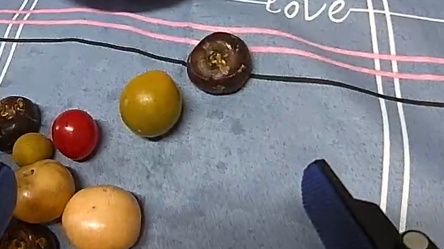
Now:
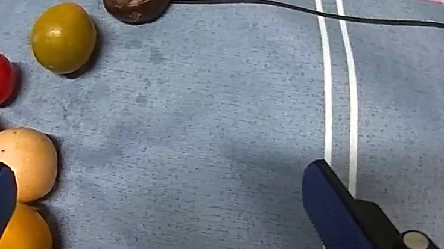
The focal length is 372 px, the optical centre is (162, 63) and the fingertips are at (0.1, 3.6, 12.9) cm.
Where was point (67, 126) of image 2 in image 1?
[150, 186]
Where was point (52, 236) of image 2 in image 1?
out of view
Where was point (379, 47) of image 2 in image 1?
[429, 128]
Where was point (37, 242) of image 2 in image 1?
out of view
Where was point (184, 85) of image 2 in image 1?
[261, 155]
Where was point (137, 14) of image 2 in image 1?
[221, 87]
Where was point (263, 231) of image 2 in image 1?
out of view
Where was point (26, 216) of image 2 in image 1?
out of view
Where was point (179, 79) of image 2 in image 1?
[257, 149]
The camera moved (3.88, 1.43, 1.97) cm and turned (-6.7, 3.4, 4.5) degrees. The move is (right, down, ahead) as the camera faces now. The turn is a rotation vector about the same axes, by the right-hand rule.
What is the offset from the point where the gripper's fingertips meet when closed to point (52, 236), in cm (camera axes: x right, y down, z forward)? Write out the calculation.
In image 1: out of view, so can't triangulate
Estimated depth ≈ 17.1 cm
Right of the camera ≈ -5.7 cm
Down from the camera ≈ 9.0 cm
From the fingertips = (right, down, depth) − fingertips = (-5.7, 9.0, 17.1) − (0.1, 3.6, 12.9) = (-5.8, 5.4, 4.2) cm
Would the fingertips close on that exact spot? no
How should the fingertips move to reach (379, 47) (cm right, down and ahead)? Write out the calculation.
In image 1: (429, 128)
Lens distortion: too large to triangulate
Estimated depth ≈ 18.1 cm
Right of the camera ≈ 12.1 cm
Down from the camera ≈ -0.9 cm
From the fingertips = (right, down, depth) − fingertips = (12.1, -0.9, 18.1) − (0.1, 3.6, 12.9) = (12.0, -4.5, 5.2) cm
Would the fingertips close on that exact spot? no
